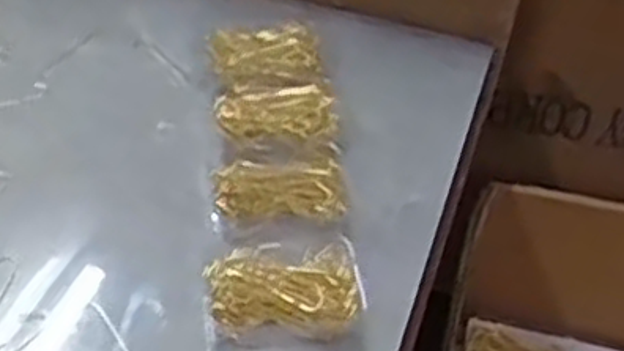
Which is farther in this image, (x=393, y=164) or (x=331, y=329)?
(x=393, y=164)

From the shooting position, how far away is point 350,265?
1.702ft

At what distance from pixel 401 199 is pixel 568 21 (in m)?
0.30

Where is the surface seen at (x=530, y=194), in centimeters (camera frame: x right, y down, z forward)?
(15.3, 1.3, 71.1)

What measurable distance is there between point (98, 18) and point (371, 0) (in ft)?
0.67

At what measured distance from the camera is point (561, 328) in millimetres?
791

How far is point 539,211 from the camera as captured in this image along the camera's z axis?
71.7 centimetres

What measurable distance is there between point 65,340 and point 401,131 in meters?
0.25

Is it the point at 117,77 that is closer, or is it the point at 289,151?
the point at 289,151

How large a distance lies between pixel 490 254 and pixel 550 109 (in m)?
0.14

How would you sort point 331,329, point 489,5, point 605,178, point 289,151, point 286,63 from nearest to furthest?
point 331,329, point 289,151, point 286,63, point 489,5, point 605,178

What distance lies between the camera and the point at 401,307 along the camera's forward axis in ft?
1.72

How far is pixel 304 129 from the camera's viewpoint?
0.61 meters

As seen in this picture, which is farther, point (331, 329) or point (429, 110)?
point (429, 110)

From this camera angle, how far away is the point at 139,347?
492 millimetres

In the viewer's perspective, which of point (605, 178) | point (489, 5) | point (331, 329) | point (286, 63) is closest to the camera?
point (331, 329)

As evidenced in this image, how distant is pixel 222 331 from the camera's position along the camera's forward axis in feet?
1.63

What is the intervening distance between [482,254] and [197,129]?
242 mm

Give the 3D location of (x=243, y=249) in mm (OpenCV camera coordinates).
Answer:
(-36, 39, 527)

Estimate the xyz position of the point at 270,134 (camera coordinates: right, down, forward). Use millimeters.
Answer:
(-25, -25, 612)

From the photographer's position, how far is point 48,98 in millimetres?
651

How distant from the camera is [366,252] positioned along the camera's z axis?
1.787 feet

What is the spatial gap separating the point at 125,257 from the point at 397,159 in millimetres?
179
